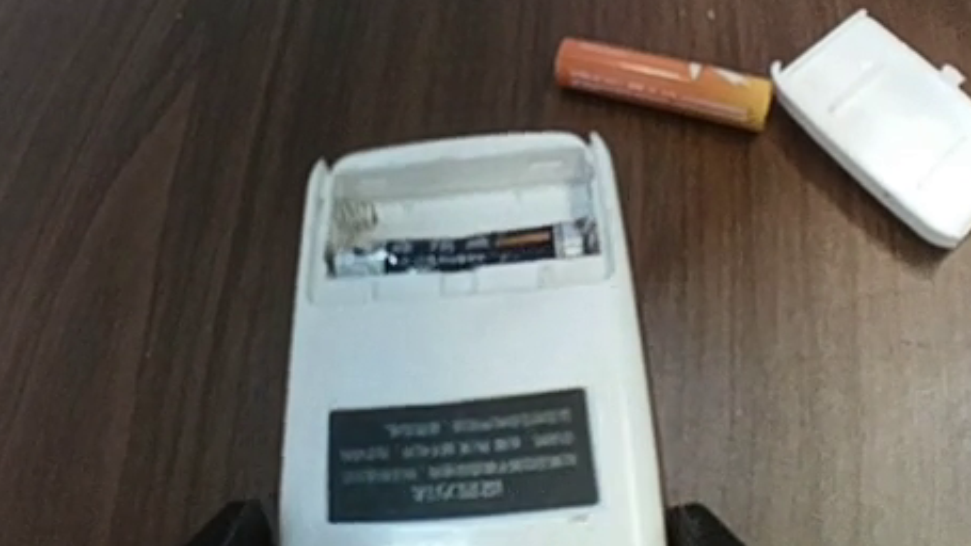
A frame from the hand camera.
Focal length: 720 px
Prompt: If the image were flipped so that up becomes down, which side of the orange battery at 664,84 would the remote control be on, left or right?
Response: Left.

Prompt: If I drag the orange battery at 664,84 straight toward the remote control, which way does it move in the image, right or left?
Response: Left.

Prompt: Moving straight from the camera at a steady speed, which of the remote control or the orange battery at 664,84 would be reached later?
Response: The orange battery.

